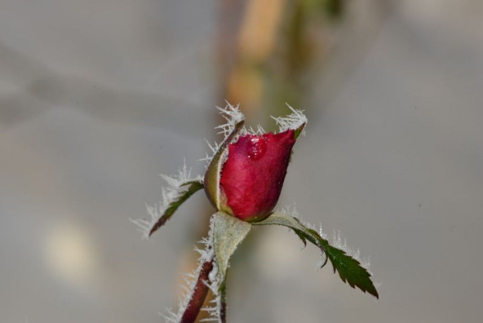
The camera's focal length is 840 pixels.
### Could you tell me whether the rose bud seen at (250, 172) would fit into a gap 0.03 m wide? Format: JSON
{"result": true}

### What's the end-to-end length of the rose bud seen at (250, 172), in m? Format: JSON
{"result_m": 0.03}

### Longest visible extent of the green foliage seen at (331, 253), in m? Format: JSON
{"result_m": 0.03}

